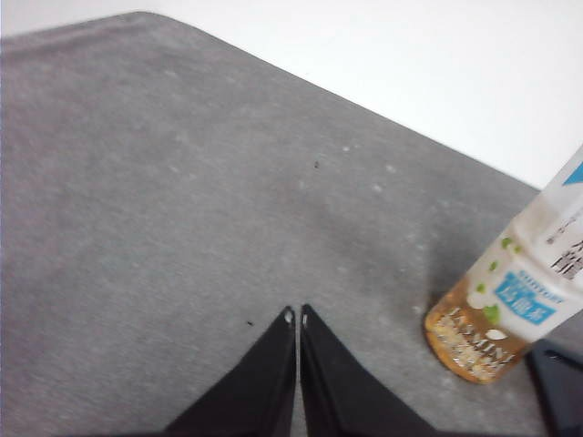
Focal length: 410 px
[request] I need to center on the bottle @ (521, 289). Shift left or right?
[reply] right
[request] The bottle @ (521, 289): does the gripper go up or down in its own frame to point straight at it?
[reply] Go down.
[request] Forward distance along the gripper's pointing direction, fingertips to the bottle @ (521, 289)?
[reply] That'd be 4.5 inches.
